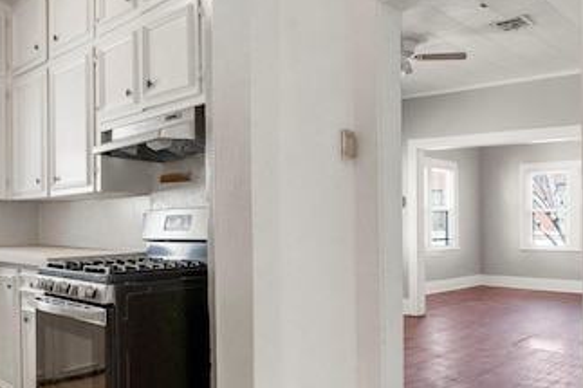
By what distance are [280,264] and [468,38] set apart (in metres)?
3.62

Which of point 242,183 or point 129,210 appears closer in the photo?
point 242,183

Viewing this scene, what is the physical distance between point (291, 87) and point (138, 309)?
3.76 feet

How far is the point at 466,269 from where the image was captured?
29.6ft

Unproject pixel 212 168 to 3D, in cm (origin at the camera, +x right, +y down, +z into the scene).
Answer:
(-31, -10, 219)

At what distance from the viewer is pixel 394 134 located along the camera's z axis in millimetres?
2265

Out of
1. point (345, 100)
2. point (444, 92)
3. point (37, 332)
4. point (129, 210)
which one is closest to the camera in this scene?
point (345, 100)

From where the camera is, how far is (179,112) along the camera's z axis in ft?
8.90

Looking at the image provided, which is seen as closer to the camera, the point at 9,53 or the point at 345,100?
the point at 345,100

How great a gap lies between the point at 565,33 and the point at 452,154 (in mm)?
4462

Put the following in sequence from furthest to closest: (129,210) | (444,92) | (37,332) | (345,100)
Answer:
(444,92) > (129,210) > (37,332) > (345,100)

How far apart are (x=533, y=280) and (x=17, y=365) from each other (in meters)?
7.79

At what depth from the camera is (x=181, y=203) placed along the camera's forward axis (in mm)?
3262

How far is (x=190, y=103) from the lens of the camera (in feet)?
8.71

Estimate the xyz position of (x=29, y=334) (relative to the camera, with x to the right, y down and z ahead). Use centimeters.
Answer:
(-150, 82, 319)

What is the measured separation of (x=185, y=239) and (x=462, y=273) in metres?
7.03

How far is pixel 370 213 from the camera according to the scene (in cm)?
221

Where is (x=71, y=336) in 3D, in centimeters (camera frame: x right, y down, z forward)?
(-100, 66, 252)

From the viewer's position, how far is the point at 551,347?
15.3ft

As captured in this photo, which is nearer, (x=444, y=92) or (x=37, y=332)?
(x=37, y=332)

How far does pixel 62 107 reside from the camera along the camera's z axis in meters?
3.62

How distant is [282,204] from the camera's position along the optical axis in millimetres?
1963

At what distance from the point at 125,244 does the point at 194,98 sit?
57.2 inches
